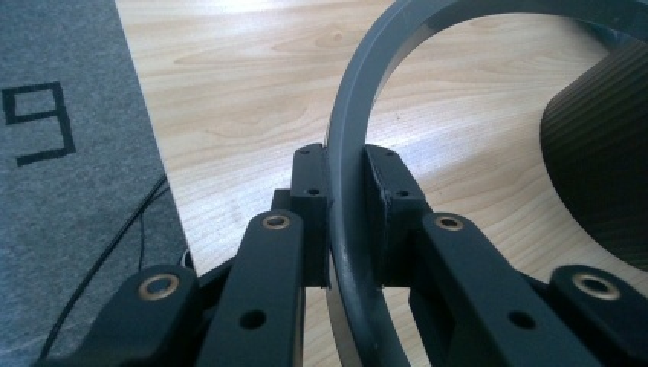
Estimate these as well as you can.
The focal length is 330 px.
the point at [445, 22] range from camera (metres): 0.15
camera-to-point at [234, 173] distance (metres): 0.23
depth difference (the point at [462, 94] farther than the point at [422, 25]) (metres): 0.17
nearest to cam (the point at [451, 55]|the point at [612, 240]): point at [612, 240]
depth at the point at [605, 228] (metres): 0.27
